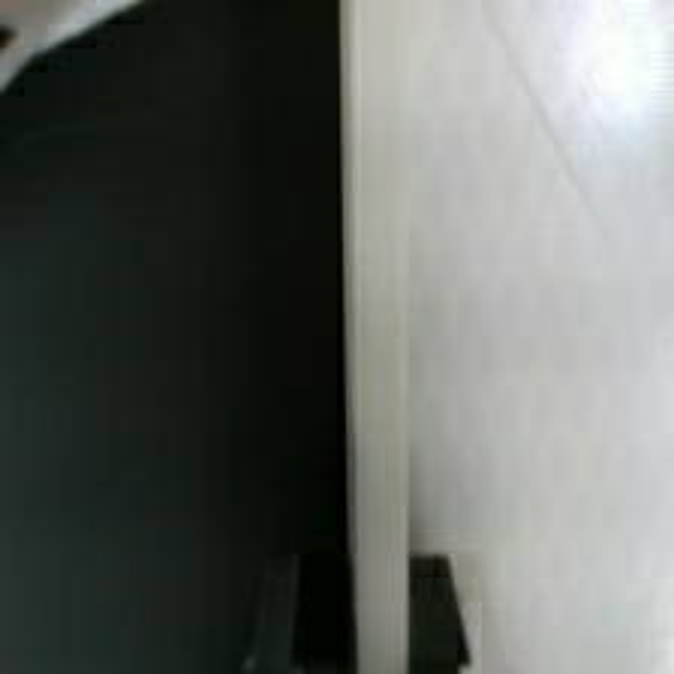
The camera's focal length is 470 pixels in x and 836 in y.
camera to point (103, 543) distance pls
9.5 cm

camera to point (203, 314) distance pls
9.0 cm

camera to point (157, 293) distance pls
9.0 cm

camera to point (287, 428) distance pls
9.4 cm

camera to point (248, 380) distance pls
9.2 cm

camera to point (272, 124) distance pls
8.7 cm

